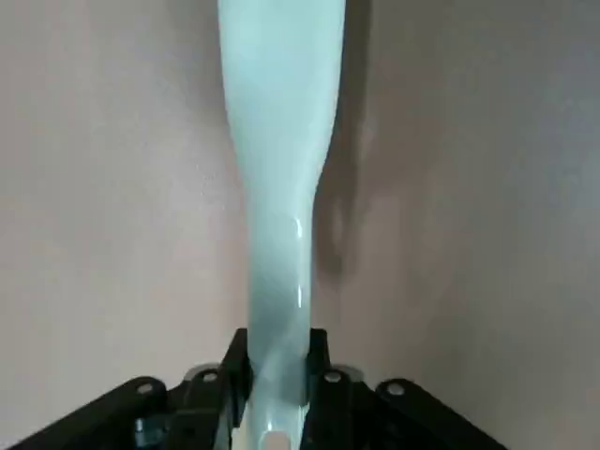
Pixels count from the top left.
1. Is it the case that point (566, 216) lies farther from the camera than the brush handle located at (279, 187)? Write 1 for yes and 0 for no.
1
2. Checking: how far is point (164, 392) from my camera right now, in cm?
10.8cm.
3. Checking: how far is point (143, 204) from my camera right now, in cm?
20.5cm.
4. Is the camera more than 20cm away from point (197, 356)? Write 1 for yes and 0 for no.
1
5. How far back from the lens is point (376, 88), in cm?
16.9cm.
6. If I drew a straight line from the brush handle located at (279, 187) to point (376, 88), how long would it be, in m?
0.079m.
